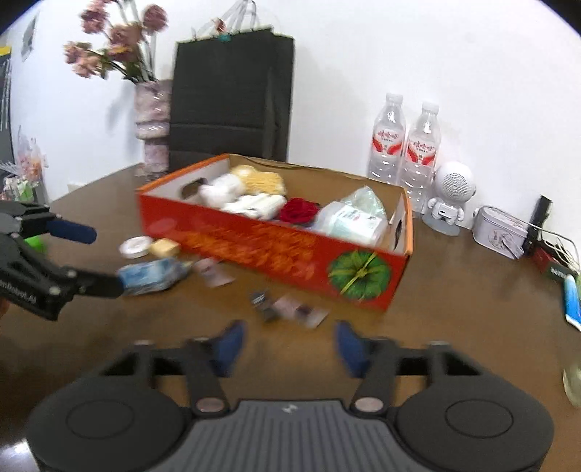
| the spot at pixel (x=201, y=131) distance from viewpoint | 48.5 cm |
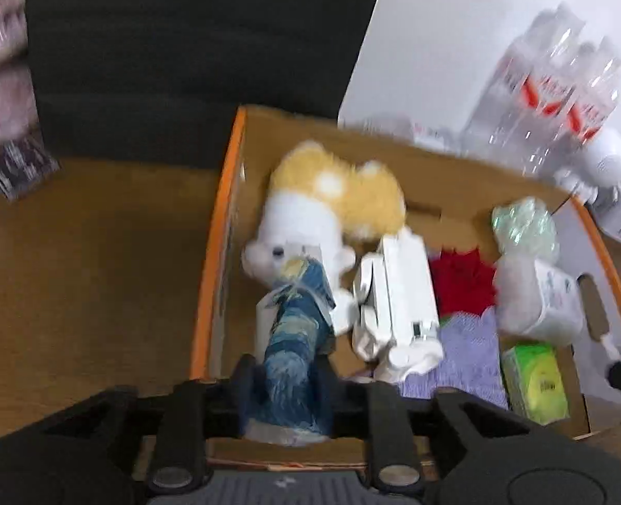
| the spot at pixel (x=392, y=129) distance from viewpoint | 31.4 cm |
